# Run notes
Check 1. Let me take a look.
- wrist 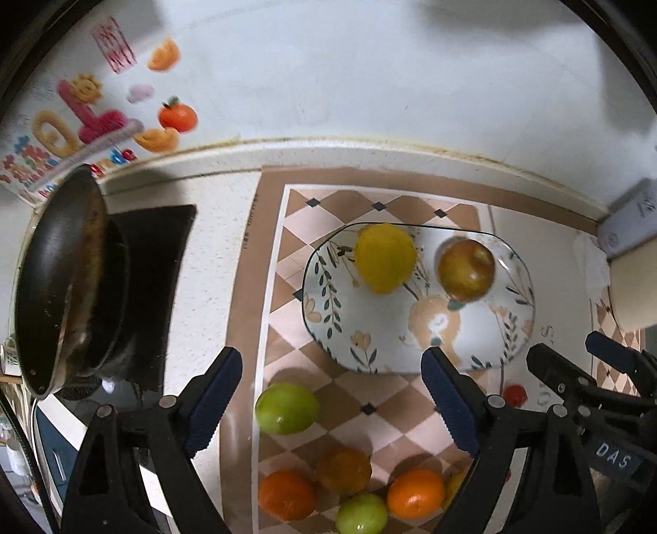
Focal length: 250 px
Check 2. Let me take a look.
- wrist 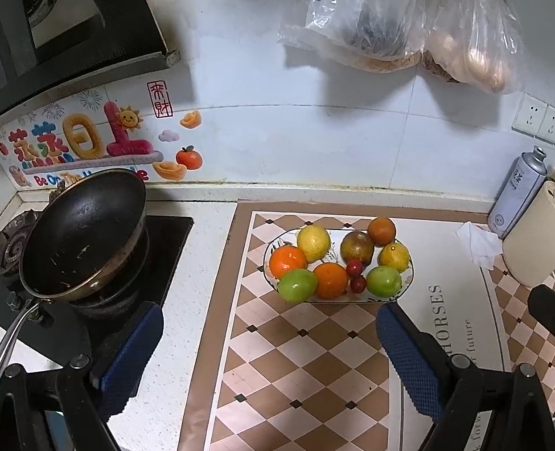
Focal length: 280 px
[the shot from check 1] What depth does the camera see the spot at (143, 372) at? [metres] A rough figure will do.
0.25m
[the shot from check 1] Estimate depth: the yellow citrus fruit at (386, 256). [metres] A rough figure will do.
0.22m
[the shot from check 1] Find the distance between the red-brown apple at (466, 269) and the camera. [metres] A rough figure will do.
0.21m
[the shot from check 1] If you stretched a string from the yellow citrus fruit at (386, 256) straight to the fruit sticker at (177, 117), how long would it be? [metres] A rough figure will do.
0.31m
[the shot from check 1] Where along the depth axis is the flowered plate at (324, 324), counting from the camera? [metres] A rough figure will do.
0.25m
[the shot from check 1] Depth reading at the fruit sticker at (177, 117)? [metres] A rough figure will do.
0.23m
